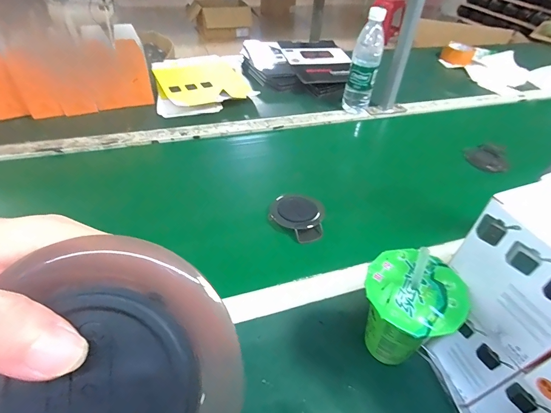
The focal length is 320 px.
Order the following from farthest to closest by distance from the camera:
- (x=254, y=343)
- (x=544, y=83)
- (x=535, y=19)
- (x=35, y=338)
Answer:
(x=535, y=19)
(x=544, y=83)
(x=254, y=343)
(x=35, y=338)

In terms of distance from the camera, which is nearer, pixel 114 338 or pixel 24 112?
pixel 114 338

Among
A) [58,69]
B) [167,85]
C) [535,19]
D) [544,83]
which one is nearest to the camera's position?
[58,69]

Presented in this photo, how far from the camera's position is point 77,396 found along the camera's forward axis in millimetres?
98

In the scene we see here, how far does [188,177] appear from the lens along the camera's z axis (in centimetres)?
69.1

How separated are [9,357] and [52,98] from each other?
29.01 inches

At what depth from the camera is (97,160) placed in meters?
0.62

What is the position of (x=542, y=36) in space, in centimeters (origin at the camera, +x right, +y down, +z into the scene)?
(112.2, -71.4, 134.9)

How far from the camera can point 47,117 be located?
26.64 inches

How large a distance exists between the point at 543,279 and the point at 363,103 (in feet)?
2.02

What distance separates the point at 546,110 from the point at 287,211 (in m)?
0.94

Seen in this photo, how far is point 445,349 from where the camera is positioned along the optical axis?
1.128 ft

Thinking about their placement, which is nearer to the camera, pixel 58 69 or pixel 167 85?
pixel 58 69

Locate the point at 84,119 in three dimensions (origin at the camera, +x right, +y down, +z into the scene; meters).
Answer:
(-0.416, -0.190, 0.698)

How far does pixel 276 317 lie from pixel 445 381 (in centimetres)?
19.7

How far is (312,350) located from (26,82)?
2.350 ft

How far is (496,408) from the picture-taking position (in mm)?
299

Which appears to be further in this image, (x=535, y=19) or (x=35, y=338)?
(x=535, y=19)

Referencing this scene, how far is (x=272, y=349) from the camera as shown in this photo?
0.37 meters

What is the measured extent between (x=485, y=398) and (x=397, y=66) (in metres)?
0.66

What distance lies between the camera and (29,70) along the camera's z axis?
24.25 inches

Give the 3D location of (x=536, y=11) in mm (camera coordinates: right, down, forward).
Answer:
(1562, -1170, 1923)

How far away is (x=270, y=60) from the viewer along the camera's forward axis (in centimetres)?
88.1
